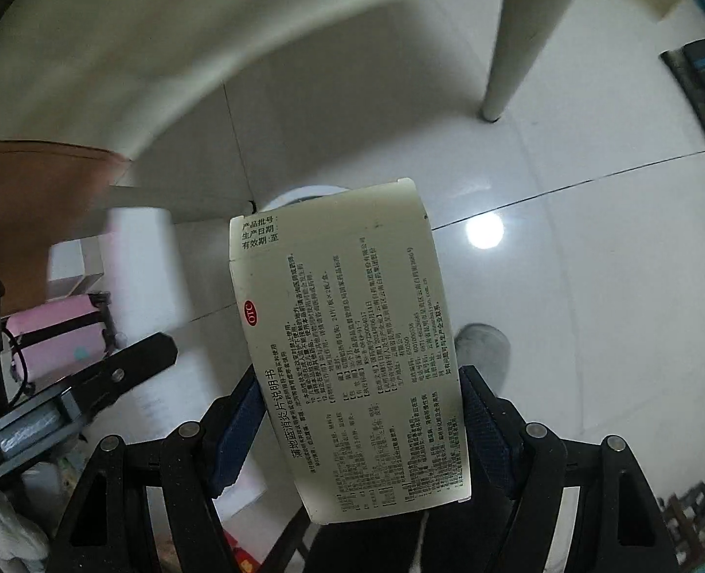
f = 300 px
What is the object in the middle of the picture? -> A cream medicine box
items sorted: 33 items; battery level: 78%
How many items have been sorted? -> 33 items have been sorted.
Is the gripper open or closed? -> The gripper is partly open, with its fingers closed around a box.
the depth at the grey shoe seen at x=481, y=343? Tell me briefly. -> 20.2 in, roughly.
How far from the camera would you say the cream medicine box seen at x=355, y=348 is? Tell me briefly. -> Approximately 3.7 in.
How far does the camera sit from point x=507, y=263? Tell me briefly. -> 20.1 in.
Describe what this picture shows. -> A black gripper holds a printed cream box above a shiny tiled floor, with furniture legs at the top and a pink case and other clutter on the left.
